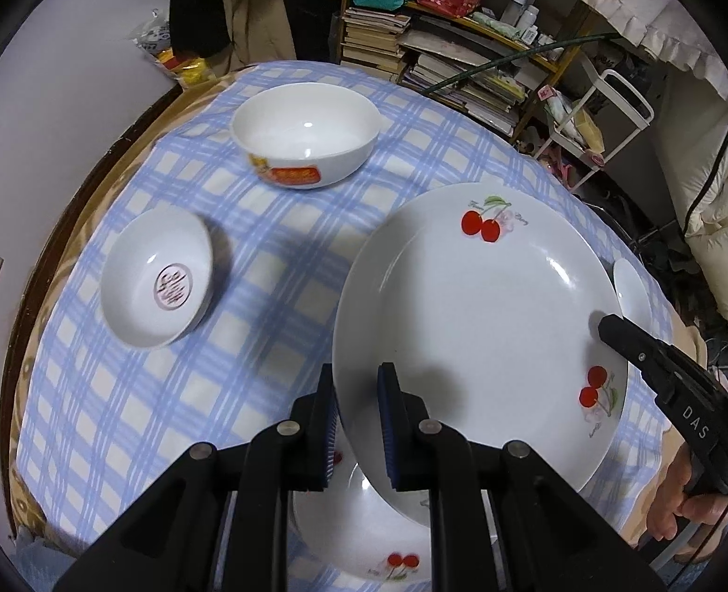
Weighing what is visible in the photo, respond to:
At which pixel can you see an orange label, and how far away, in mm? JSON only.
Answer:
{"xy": [296, 175], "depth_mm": 208}

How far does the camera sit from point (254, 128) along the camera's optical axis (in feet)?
0.763

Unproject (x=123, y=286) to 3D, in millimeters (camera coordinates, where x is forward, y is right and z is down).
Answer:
(185, -207, -8)

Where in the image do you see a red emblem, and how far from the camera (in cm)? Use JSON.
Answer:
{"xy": [159, 284], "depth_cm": 20.9}

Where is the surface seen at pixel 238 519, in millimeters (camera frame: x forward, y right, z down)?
(42, -26, 46)

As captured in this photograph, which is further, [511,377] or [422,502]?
[511,377]

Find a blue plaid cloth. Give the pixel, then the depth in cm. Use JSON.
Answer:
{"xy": [279, 284], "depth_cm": 22.8}

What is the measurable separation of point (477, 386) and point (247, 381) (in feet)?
0.549

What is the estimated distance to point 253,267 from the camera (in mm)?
227

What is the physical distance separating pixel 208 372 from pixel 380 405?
0.168m

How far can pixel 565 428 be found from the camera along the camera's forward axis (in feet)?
0.455

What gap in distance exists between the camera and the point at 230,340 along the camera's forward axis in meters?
0.212

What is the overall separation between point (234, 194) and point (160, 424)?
0.220 m

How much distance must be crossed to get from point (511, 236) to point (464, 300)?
56 millimetres

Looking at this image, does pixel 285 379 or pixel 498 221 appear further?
pixel 285 379

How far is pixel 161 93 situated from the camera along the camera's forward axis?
0.690 metres

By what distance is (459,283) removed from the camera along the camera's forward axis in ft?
0.518

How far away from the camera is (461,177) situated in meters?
0.291

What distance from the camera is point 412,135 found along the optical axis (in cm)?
29.7

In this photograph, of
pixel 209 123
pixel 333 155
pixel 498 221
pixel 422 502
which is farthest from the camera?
pixel 209 123
